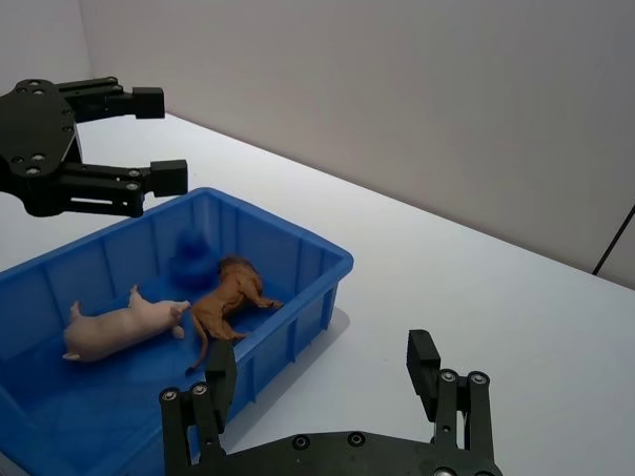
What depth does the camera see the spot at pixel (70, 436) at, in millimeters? It's 262 mm away.
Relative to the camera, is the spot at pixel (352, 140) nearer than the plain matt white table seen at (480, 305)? No
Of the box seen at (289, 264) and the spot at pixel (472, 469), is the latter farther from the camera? No
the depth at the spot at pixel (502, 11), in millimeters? Roughly 426 mm from the viewpoint.
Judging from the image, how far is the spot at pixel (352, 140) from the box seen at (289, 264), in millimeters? I get 271 mm.
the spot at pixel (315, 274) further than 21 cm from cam Yes
